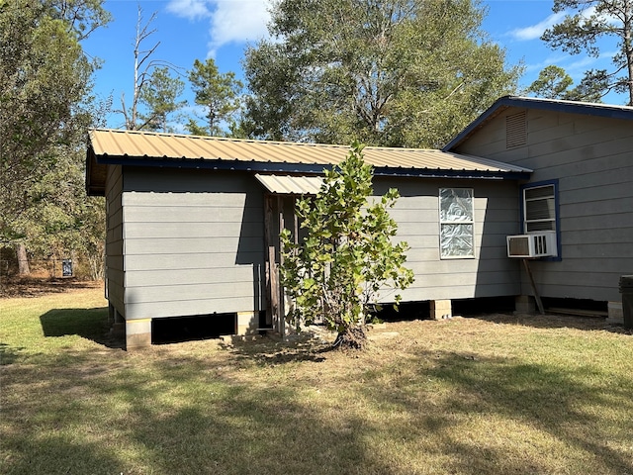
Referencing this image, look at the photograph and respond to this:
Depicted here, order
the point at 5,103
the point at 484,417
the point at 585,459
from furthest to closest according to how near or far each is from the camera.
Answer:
the point at 5,103 > the point at 484,417 > the point at 585,459

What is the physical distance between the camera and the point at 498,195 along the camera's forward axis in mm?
8898

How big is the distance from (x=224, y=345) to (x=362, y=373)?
238 cm

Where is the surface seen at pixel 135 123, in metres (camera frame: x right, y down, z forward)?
(-8.57, -5.39, 23.50)

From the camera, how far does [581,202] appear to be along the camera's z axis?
26.0 ft

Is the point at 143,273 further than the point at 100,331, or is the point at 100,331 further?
the point at 100,331

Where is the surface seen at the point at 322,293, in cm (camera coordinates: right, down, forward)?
(7, 62, 551)

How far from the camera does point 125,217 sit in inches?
253

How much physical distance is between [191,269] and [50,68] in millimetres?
10281

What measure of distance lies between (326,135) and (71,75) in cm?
865

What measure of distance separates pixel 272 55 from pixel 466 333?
1607cm

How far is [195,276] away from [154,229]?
2.74 feet

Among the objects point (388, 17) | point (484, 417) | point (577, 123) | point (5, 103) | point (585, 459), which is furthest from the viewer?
point (388, 17)

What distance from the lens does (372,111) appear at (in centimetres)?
1983

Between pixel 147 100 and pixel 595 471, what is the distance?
90.2ft

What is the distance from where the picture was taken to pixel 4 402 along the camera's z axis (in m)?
4.33

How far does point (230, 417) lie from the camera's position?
3828 millimetres

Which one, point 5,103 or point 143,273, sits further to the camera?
point 5,103

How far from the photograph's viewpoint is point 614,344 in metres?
5.91

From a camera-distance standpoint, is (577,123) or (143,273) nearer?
(143,273)

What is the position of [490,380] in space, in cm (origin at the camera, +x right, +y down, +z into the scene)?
(161, 132, 461)

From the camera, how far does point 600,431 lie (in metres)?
3.35

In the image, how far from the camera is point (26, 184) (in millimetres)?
14219
